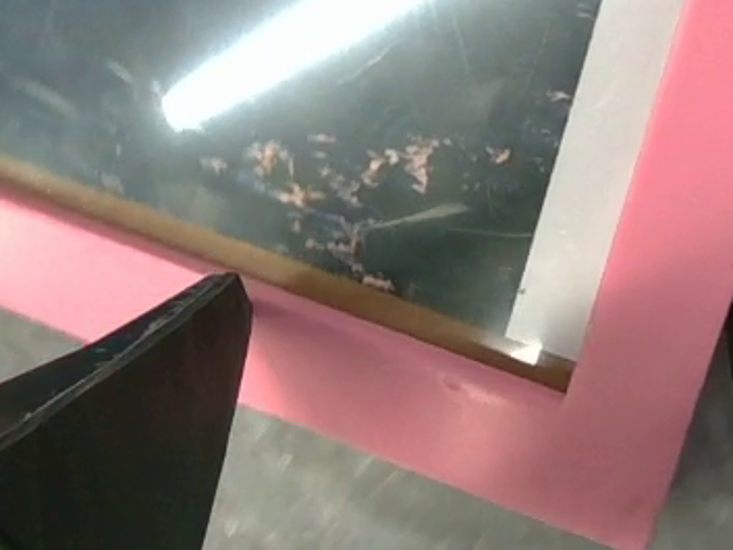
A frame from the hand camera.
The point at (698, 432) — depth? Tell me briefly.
Its depth is about 155 millimeters.
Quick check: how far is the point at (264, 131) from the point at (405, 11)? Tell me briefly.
That's roughly 37 millimeters.
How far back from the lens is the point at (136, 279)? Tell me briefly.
Roughly 175 millimeters.
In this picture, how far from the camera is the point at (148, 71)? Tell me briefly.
Depth: 180 millimeters.
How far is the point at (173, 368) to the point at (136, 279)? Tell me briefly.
Roughly 59 millimeters.
